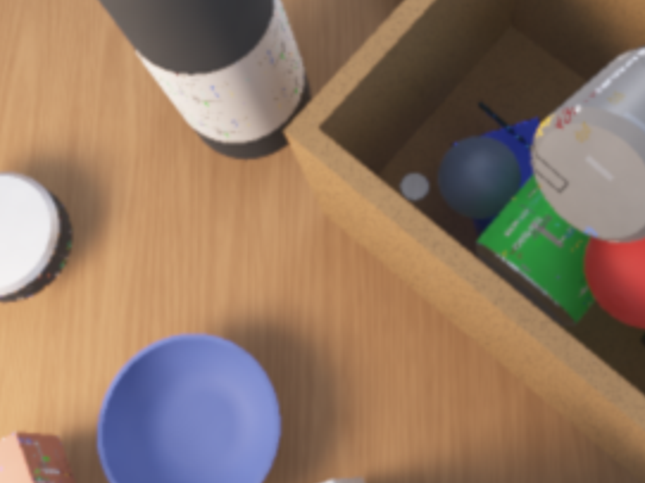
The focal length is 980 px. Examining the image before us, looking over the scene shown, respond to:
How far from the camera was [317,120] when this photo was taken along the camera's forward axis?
20.00 inches

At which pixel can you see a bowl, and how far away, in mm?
[189,429], 648 mm

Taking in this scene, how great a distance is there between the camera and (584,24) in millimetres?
602

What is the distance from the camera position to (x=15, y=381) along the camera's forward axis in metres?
0.67

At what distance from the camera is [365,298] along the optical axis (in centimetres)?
65.7

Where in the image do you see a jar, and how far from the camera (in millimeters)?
(636, 139), 438 millimeters
